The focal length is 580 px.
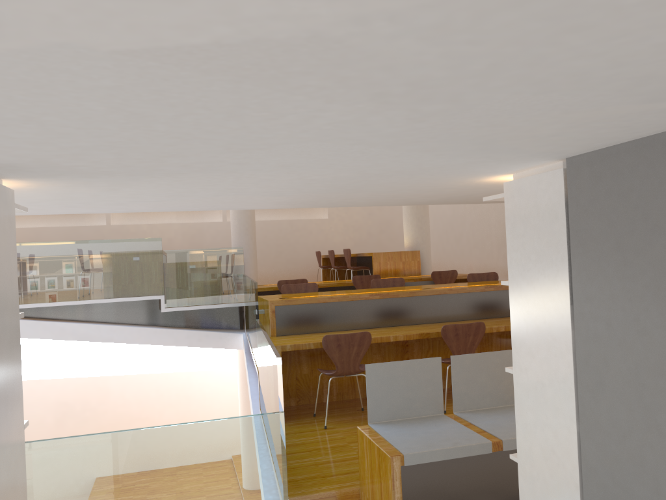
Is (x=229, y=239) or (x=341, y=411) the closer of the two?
(x=341, y=411)

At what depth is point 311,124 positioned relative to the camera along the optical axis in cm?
117

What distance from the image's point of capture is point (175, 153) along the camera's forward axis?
4.63ft

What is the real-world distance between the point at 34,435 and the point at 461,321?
8.94 m

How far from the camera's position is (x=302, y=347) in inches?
178

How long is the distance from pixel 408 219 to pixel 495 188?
22.0 feet

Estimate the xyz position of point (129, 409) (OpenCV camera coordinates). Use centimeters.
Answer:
(-392, 306, 1108)

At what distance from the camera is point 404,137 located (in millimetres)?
1355

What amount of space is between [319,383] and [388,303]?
42.7 inches

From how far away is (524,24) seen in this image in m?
0.70

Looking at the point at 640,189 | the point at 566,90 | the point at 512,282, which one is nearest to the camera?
the point at 566,90

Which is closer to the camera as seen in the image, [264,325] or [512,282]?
[512,282]

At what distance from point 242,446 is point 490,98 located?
2374 mm

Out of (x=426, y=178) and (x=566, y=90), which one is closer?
(x=566, y=90)

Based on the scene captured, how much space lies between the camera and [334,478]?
130 inches

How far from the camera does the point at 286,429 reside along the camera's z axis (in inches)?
170

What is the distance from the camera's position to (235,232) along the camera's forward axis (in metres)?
9.86

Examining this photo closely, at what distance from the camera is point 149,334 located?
7593 millimetres

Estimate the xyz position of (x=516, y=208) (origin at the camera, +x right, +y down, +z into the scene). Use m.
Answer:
(0.66, -0.15, 2.08)

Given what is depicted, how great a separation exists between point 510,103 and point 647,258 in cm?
71

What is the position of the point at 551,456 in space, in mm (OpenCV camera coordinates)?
(734, 693, 1941)

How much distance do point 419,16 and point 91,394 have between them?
38.3 feet

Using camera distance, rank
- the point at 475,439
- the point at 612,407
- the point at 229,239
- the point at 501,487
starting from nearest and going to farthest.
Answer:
the point at 612,407 → the point at 475,439 → the point at 501,487 → the point at 229,239
